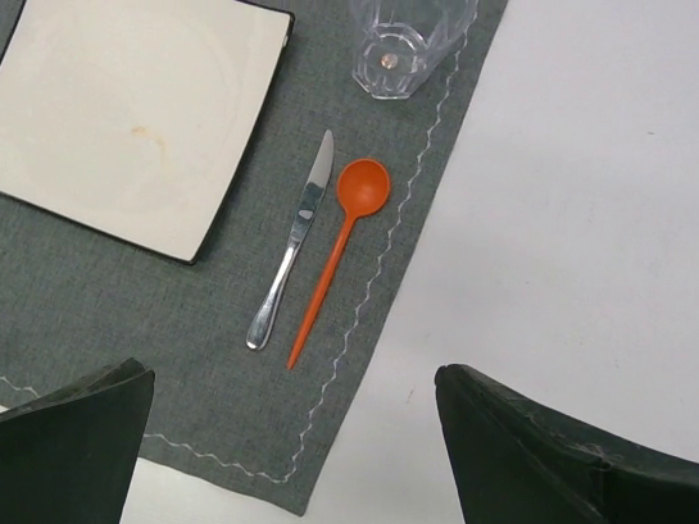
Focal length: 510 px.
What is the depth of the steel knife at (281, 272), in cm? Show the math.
Physical size: about 18.1 cm
Endpoints: (252, 349), (333, 138)
Size in pixels = sqrt((333 - 252)^2 + (349 - 138)^2) = 226 px
Depth = focal length * physical size / size in pixels = 510 * 18.1 / 226 = 40.8 cm
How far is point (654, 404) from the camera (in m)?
0.396
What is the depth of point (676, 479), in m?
0.061
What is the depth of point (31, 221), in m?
0.406
